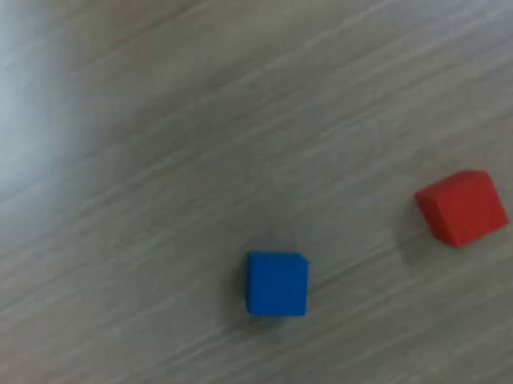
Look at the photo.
Input: Does the red cube at pixel (462,208) fall inside the left half of the frame?
1. yes
2. no
Output: 2
Input: If someone behind the camera can't find the small dark blue cube at pixel (277,274), should I say check to the left or right of the red cube at pixel (462,208)?
1. left
2. right
Output: 1
